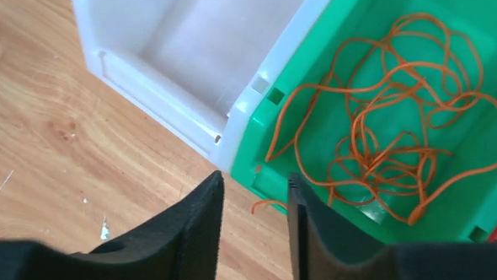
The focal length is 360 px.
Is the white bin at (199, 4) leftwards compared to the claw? Yes.
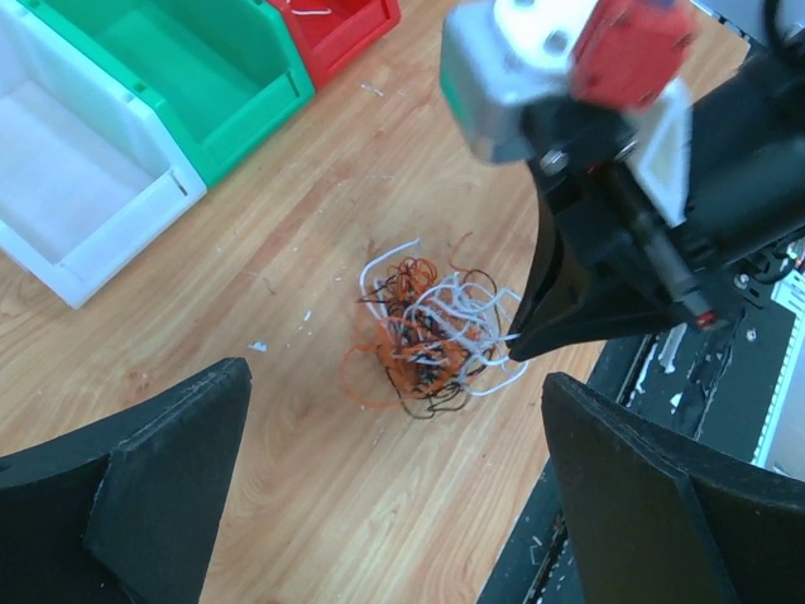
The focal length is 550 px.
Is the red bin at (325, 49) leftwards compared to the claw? Yes.
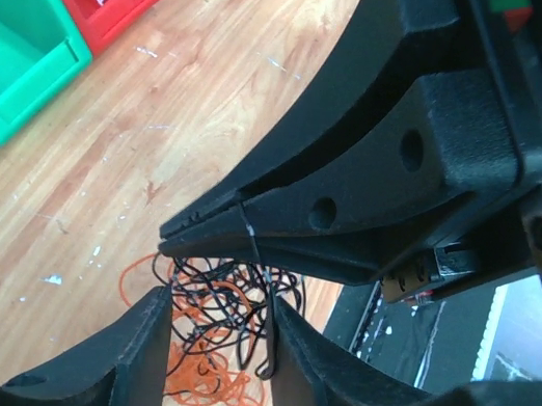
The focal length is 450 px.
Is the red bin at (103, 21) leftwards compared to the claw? Yes.
